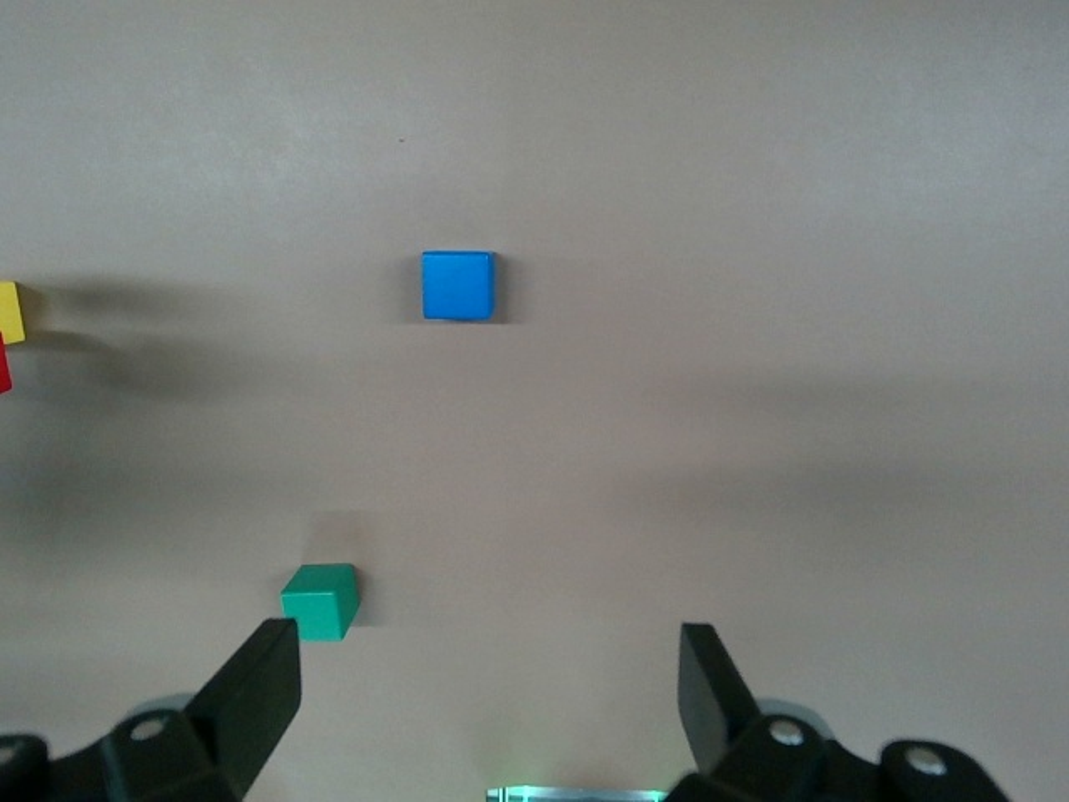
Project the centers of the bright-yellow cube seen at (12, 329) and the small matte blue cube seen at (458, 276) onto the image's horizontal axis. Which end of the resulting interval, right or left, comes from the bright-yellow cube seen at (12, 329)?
left
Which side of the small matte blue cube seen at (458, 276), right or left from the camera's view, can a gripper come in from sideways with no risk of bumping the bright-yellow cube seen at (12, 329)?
right
